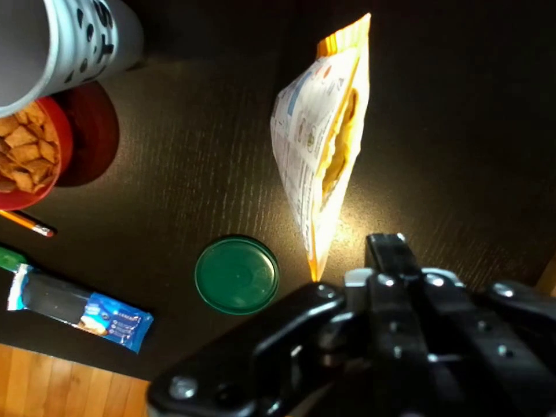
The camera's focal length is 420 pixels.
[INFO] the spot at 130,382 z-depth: 52.4 cm
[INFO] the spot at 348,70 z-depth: 21.1 cm
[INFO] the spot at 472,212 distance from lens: 41.0 cm
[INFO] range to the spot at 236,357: 9.5 cm
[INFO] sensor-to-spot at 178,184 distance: 41.9 cm
